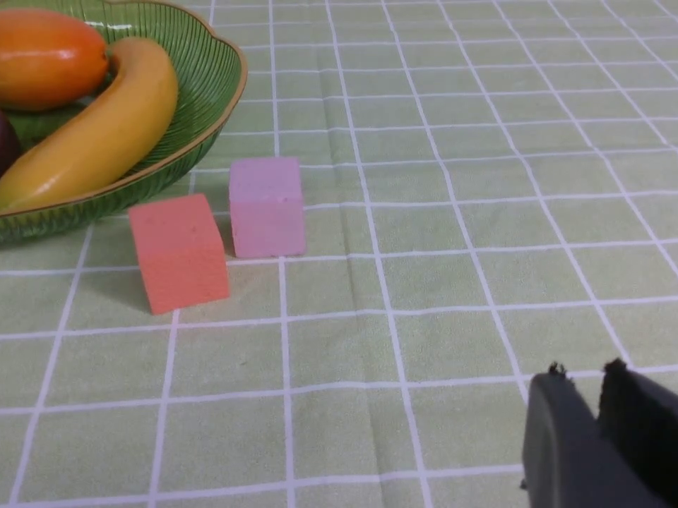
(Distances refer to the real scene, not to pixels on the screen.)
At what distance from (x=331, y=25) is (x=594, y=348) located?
1.143ft

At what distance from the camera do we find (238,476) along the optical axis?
22.9 centimetres

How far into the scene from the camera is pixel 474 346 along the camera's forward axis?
273 millimetres

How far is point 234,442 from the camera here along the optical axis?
0.240 m

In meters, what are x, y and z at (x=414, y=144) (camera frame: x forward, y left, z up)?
(0.388, -0.045, 0.066)

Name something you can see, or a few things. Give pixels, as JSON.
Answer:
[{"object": "plate", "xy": [200, 133]}]

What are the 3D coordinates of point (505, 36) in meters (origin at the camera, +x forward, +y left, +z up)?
(0.502, -0.129, 0.169)

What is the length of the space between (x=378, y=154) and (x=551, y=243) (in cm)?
11.5

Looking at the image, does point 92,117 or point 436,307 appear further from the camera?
point 92,117

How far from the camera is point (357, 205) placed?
34.4 centimetres

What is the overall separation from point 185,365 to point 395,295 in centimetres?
9.8

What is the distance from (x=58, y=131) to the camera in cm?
33.2

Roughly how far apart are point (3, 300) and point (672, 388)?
29.0 cm

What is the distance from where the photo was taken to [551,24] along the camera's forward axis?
51.9 cm

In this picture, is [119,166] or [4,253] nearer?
[4,253]

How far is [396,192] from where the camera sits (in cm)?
35.2

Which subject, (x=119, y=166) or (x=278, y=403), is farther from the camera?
(x=119, y=166)

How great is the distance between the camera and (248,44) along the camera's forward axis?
1.596ft
